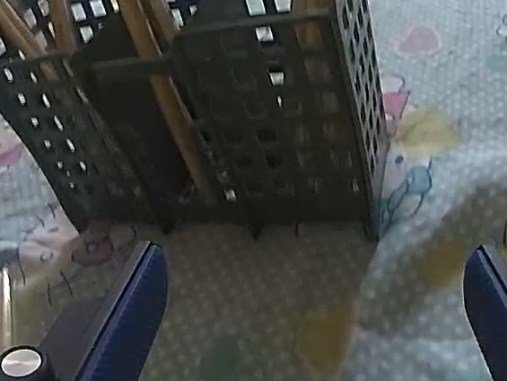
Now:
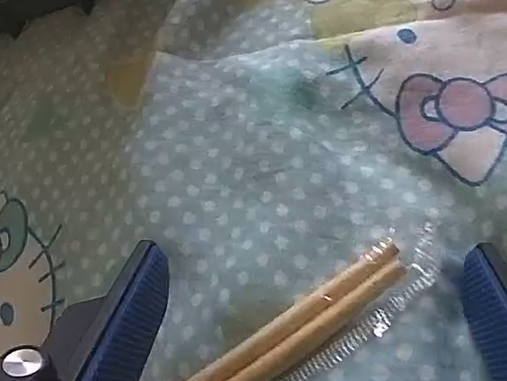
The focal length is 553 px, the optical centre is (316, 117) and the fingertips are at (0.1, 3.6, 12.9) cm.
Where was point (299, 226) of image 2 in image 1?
out of view
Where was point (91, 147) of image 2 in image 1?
out of view
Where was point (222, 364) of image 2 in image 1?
out of view
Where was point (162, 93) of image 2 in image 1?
[363, 374]
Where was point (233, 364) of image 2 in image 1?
out of view
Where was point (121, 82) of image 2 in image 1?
[309, 342]
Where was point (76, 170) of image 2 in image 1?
out of view
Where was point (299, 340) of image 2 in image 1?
out of view
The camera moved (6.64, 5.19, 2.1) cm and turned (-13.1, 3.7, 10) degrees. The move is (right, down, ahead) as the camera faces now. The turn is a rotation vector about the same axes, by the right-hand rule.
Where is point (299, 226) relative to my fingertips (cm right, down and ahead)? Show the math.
Same point in image 1: out of view, so can't triangulate
Estimated depth ≈ 13.5 cm
Right of the camera = (x − centre x) × depth ÷ focal length = (299 − 316) × 13.5 ÷ 553 = -0.4 cm
Down from the camera = (y − centre y) × depth ÷ focal length = (226 − 117) × 13.5 ÷ 553 = 2.7 cm
Offset = (right, down, depth) − fingertips = (-0.4, 2.7, 13.5) − (0.1, 3.6, 12.9) = (-0.5, -0.9, 0.6) cm
Between the fingers? maybe
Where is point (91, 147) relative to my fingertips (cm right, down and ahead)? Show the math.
Same point in image 1: out of view, so can't triangulate
Estimated depth ≈ 17.7 cm
Right of the camera ≈ -7.6 cm
Down from the camera ≈ 1.0 cm
Offset = (right, down, depth) − fingertips = (-7.6, 1.0, 17.7) − (0.1, 3.6, 12.9) = (-7.7, -2.6, 4.8) cm
Between the fingers? no
